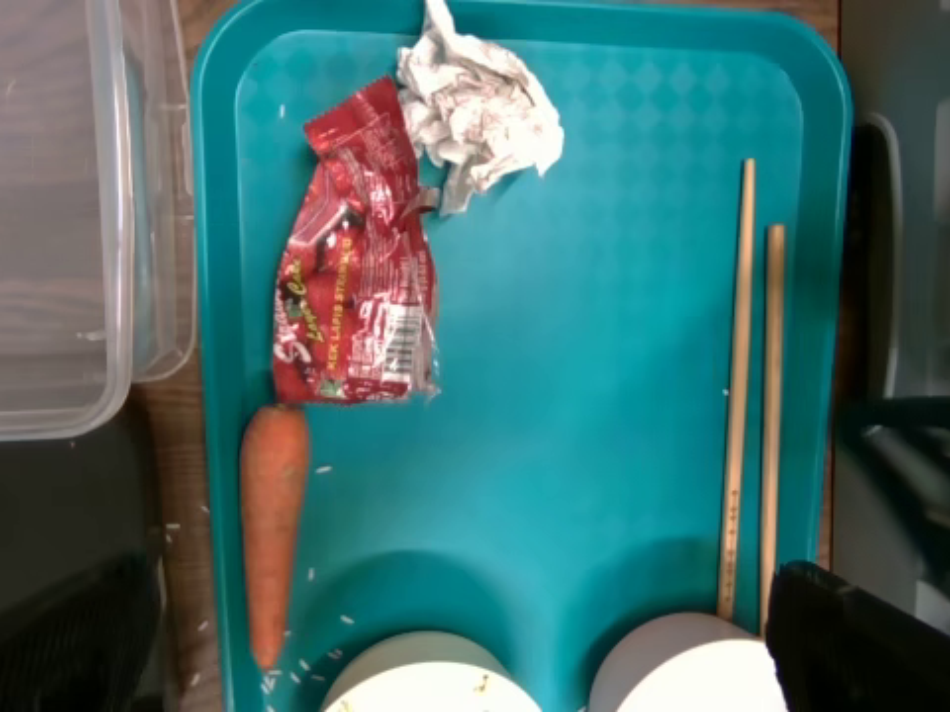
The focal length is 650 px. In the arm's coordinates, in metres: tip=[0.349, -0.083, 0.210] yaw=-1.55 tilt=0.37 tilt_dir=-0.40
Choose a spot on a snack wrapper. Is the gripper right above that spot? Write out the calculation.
Snack wrapper: at (355, 285)
Going straight down, the gripper lands at: (395, 381)
Gap right in the image ≈ -0.017 m
Gap up in the image ≈ 0.042 m
Image right, in the arm's axes = (cos(yaw), sin(yaw)) = (cos(-1.55), sin(-1.55)) = (0.021, -1.000)
Image up, in the arm's axes = (-sin(yaw), cos(yaw)) = (1.000, 0.021)
Move = gap right * image right + gap up * image up = -0.017 * (0.021, -1.000) + 0.042 * (1.000, 0.021) = (0.042, 0.018) m
Goal = tip + move = (0.349, -0.083) + (0.042, 0.018) = (0.391, -0.065) m
Distance to move = sqrt(0.042^2 + 0.018^2) = 0.046 m
Lined up (within 0.02 m)? 0.046 >= 0.02, so no
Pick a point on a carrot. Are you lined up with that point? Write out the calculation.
Carrot: at (276, 436)
Going straight down, the gripper lands at: (395, 381)
Gap right in the image ≈ -0.051 m
Gap up in the image ≈ -0.023 m
Image right, in the arm's axes = (cos(yaw), sin(yaw)) = (cos(-1.55), sin(-1.55)) = (0.021, -1.000)
Image up, in the arm's axes = (-sin(yaw), cos(yaw)) = (1.000, 0.021)
Move = gap right * image right + gap up * image up = -0.051 * (0.021, -1.000) + (-0.023) * (1.000, 0.021) = (-0.024, 0.051) m
Goal = tip + move = (0.349, -0.083) + (-0.024, 0.051) = (0.325, -0.032) m
Distance to move = sqrt((-0.024)^2 + 0.051^2) = 0.056 m
Lined up (within 0.02 m)? 0.056 >= 0.02, so no
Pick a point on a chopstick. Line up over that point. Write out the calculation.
Chopstick: at (737, 396)
Going straight down, the gripper lands at: (395, 381)
Gap right in the image ≈ 0.177 m
Gap up in the image ≈ -0.014 m
Image right, in the arm's axes = (cos(yaw), sin(yaw)) = (cos(-1.55), sin(-1.55)) = (0.021, -1.000)
Image up, in the arm's axes = (-sin(yaw), cos(yaw)) = (1.000, 0.021)
Move = gap right * image right + gap up * image up = 0.177 * (0.021, -1.000) + (-0.014) * (1.000, 0.021) = (-0.010, -0.177) m
Goal = tip + move = (0.349, -0.083) + (-0.010, -0.177) = (0.339, -0.260) m
Distance to move = sqrt((-0.010)^2 + (-0.177)^2) = 0.177 m
Already lined up (within 0.02 m)? 0.177 >= 0.02, so no
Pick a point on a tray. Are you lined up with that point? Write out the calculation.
Tray: at (509, 521)
Going straight down, the gripper lands at: (395, 381)
Gap right in the image ≈ 0.058 m
Gap up in the image ≈ -0.076 m
Image right, in the arm's axes = (cos(yaw), sin(yaw)) = (cos(-1.55), sin(-1.55)) = (0.021, -1.000)
Image up, in the arm's axes = (-sin(yaw), cos(yaw)) = (1.000, 0.021)
Move = gap right * image right + gap up * image up = 0.058 * (0.021, -1.000) + (-0.076) * (1.000, 0.021) = (-0.075, -0.060) m
Goal = tip + move = (0.349, -0.083) + (-0.075, -0.060) = (0.274, -0.143) m
Distance to move = sqrt((-0.075)^2 + (-0.060)^2) = 0.096 m
Lined up (within 0.02 m)? 0.096 >= 0.02, so no
